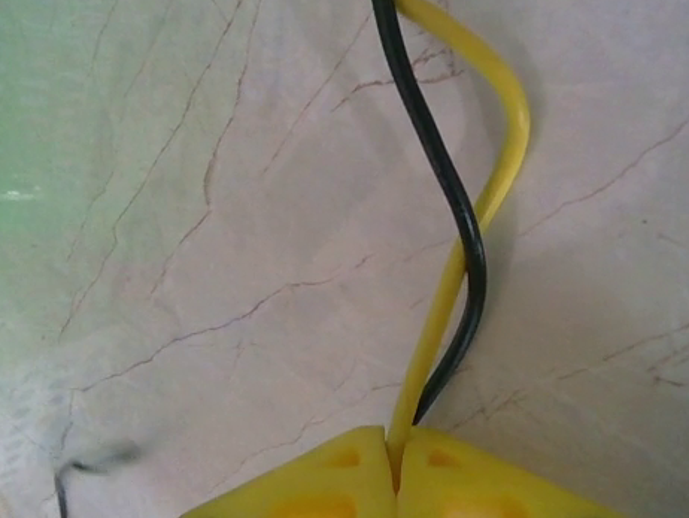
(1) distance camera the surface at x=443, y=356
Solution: ~3.6 inches
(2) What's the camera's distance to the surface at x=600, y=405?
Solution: ~3.1 inches
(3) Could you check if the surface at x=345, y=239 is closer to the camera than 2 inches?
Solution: nope
